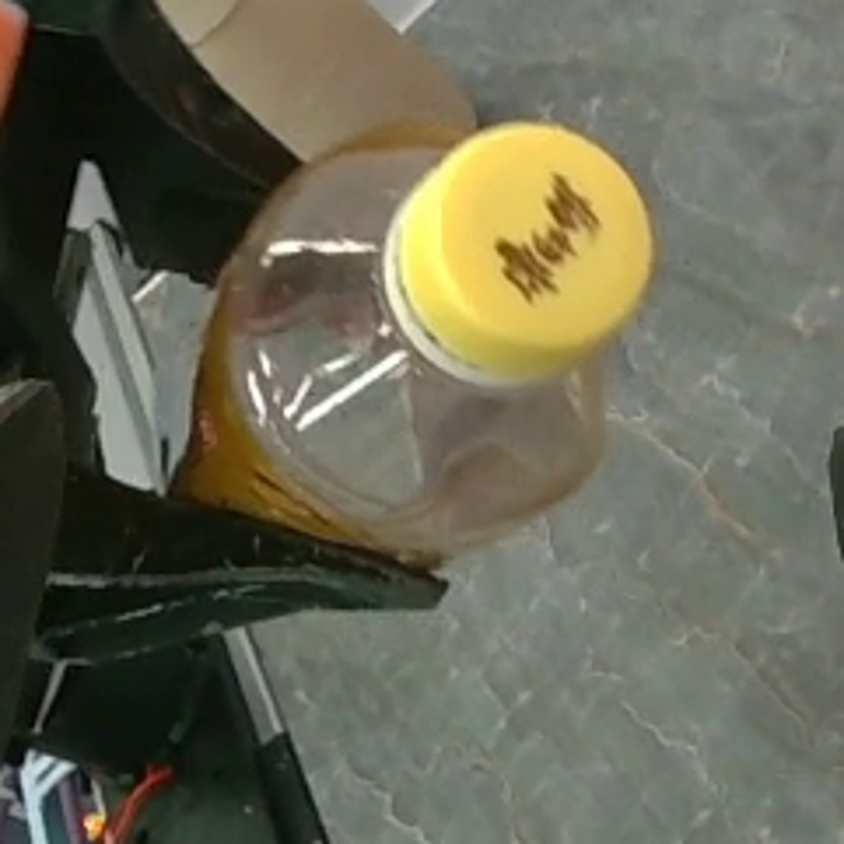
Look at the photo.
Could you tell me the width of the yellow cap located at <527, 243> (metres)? 0.032 metres, roughly.
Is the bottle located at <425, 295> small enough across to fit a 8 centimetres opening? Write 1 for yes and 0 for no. 1
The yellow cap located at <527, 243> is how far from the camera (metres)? About 0.165 metres.
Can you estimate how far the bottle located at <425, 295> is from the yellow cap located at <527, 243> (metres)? Just about 0.014 metres.
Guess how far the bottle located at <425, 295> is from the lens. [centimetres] That's 16.4 centimetres.
